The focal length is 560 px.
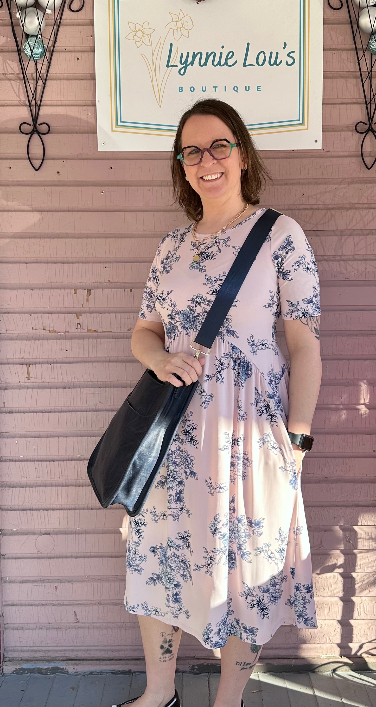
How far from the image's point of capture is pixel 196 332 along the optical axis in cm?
179

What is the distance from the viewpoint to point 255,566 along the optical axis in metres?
1.76

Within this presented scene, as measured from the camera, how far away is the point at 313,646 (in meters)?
2.41

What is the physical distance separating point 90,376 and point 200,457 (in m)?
0.78

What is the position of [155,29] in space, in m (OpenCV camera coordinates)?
(-0.13, -1.27, 2.19)

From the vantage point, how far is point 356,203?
2.28 meters

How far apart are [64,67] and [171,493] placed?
5.60 feet

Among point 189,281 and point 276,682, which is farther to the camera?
point 276,682

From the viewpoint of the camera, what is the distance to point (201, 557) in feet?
5.82

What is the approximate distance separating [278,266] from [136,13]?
1.24 metres

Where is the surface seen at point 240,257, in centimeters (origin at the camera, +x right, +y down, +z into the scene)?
(16, -30, 174)

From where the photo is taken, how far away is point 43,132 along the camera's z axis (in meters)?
2.26

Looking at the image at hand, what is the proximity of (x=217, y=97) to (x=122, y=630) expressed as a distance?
7.44 ft

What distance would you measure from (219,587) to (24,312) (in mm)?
1342

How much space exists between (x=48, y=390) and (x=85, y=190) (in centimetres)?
85

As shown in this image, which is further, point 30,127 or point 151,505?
point 30,127

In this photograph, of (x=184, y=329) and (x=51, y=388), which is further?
(x=51, y=388)

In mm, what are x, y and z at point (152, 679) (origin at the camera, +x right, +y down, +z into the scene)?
(-131, 1188, 2035)

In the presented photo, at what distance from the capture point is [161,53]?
7.21ft

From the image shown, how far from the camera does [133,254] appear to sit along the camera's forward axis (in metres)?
2.32

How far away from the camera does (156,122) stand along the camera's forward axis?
7.33 feet
